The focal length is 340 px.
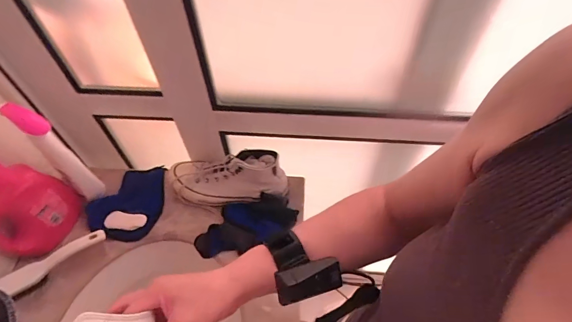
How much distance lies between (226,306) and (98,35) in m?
0.54

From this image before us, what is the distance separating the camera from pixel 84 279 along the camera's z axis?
661 mm

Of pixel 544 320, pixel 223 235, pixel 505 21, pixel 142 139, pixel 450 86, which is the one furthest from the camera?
pixel 142 139

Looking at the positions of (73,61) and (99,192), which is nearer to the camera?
(73,61)

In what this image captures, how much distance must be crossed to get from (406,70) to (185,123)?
42.6 cm

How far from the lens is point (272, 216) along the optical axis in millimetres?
688

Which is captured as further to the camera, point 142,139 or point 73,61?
point 142,139

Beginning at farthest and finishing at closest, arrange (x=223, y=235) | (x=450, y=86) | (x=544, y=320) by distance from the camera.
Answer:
1. (x=223, y=235)
2. (x=450, y=86)
3. (x=544, y=320)

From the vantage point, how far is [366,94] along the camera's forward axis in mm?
599

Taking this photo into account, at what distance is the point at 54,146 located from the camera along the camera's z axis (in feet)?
2.04

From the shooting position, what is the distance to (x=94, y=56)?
2.140ft

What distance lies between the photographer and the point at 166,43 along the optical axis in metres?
0.53

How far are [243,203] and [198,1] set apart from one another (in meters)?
0.40

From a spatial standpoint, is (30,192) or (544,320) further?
(30,192)

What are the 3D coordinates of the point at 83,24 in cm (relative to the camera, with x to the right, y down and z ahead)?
(-35.5, -23.9, 59.8)

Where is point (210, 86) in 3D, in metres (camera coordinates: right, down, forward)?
(-0.134, -0.132, 0.603)

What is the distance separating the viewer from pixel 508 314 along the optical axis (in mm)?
198

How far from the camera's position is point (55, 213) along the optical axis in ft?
2.18

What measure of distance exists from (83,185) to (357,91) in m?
0.58

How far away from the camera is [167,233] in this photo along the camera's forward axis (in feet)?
2.30

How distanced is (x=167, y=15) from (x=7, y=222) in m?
0.47

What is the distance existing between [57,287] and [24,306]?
58mm

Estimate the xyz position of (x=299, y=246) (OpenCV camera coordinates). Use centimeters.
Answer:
(1.5, 9.7, 38.6)
